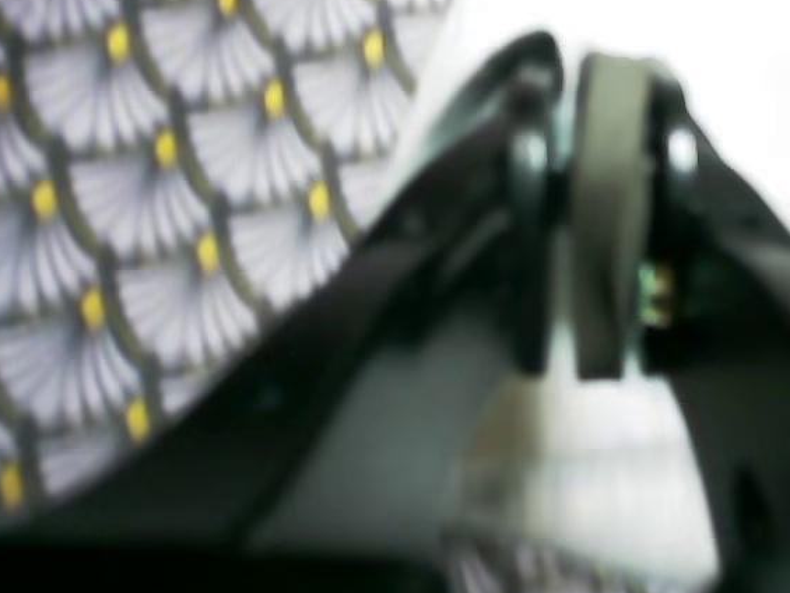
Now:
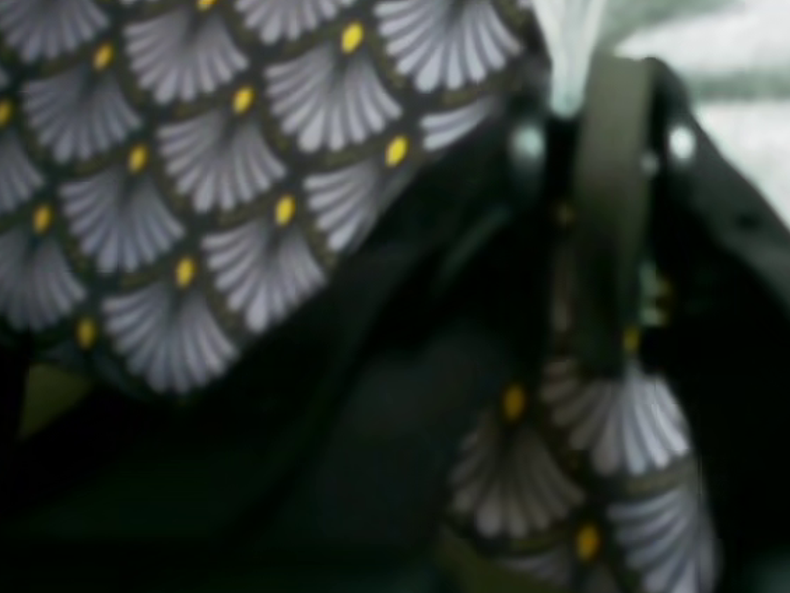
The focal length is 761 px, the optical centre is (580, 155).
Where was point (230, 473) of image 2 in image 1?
on the gripper
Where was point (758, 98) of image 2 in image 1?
out of view
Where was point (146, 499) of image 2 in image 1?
on the gripper
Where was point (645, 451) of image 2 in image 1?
out of view
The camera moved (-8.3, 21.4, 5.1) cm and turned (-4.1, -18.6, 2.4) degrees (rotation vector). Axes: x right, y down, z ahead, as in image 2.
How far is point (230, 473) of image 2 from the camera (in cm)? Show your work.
Match in image 1: it moves with the camera, so can't triangulate
Depth ~ 5.4 cm
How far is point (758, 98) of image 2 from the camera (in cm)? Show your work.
Match in image 1: out of view, so can't triangulate
Depth ~ 12.5 cm
